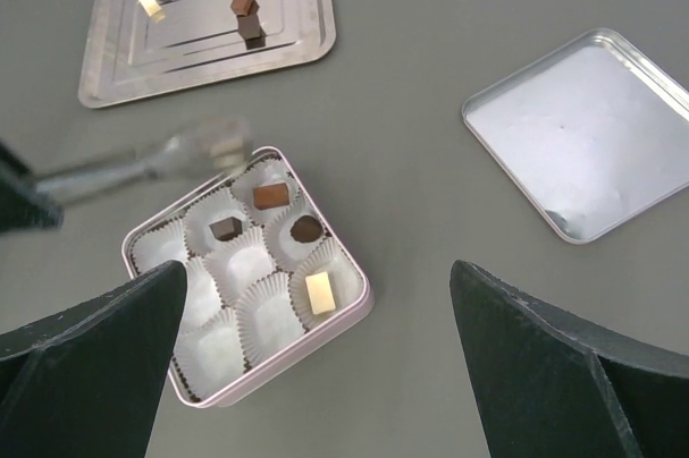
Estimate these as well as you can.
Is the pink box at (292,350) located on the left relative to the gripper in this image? yep
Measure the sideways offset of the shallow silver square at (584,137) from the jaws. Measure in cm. About 26 centimeters right, I think.
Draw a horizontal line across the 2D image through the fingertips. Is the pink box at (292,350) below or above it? In the 2D image, the pink box at (292,350) is below the fingertips.
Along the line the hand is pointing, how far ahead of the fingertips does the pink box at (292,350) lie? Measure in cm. The pink box at (292,350) is 6 centimeters ahead.
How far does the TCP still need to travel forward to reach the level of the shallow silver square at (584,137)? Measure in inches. 10 inches or so.
